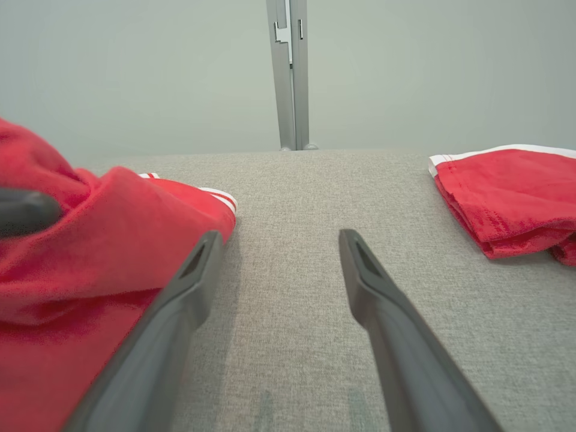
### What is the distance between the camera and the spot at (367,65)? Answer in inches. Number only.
21.2

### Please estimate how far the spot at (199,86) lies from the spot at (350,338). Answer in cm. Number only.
58.5

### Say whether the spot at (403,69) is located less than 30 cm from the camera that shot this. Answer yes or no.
No

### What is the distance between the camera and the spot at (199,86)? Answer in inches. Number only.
23.5

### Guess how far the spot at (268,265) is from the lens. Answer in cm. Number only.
21.3

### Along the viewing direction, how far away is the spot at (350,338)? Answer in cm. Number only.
17.0

